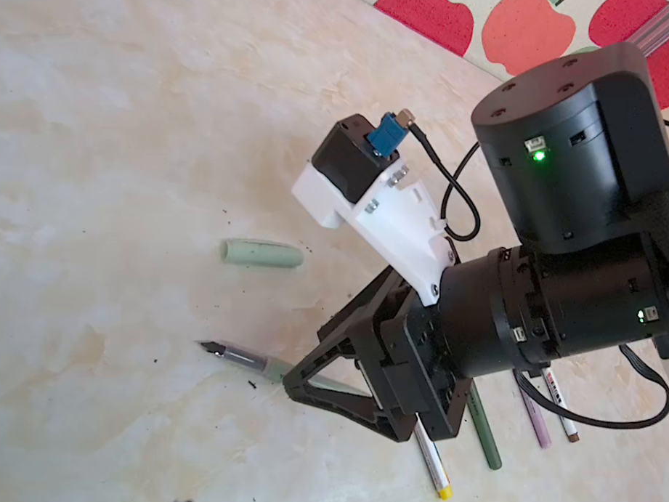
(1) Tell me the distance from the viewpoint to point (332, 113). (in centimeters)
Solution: 49.3
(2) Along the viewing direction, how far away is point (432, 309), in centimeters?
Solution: 24.3
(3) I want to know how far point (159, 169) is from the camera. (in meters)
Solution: 0.361
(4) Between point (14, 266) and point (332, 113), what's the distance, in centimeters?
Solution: 29.2
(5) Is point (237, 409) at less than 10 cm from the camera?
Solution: No.
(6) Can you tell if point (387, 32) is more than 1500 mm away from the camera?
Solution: No.
